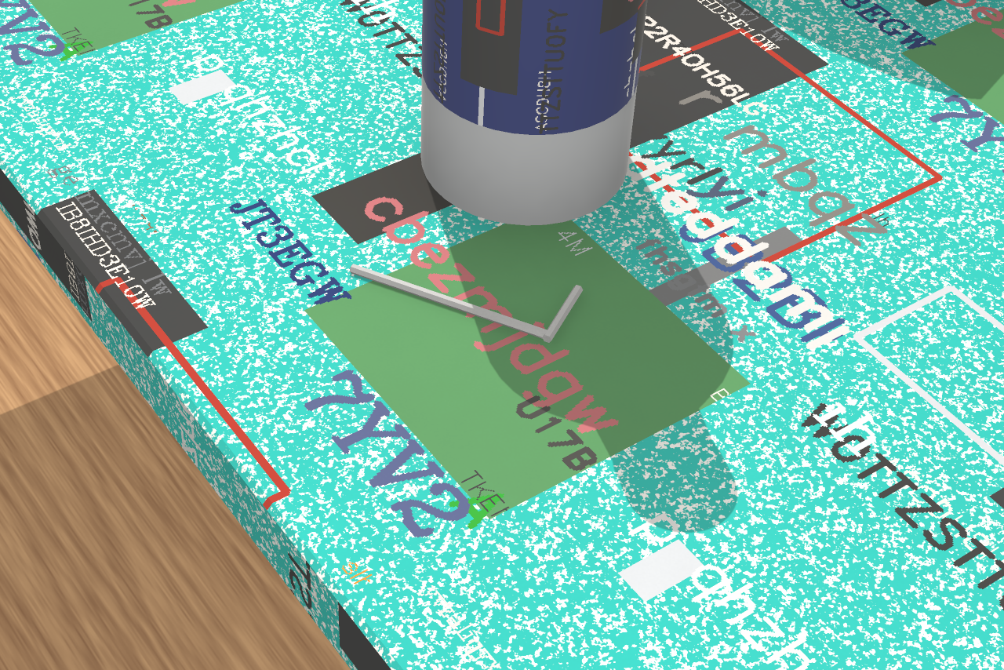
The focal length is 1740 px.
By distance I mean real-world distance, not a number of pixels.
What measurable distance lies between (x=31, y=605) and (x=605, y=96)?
2.856 ft

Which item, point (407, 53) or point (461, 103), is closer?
point (461, 103)

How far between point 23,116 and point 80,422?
833mm

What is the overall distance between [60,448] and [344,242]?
2.906 feet

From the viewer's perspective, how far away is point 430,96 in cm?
60.0

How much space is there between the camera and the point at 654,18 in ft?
2.321

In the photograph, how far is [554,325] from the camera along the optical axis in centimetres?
57.1

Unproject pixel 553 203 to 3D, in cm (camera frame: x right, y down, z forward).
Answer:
(1.8, -4.6, 60.6)

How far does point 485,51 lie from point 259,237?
0.104 meters

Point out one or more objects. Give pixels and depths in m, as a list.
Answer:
- hex key (474,308): 0.575 m

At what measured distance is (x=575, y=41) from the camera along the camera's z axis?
0.560 metres

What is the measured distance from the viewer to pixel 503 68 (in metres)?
0.566

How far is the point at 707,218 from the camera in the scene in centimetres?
61.8

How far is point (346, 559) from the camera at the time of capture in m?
0.502

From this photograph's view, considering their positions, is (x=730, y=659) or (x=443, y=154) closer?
(x=730, y=659)

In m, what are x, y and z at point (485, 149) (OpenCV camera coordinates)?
(-0.006, -0.063, 0.592)

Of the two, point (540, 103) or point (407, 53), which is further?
point (407, 53)

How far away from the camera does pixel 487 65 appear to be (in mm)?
568
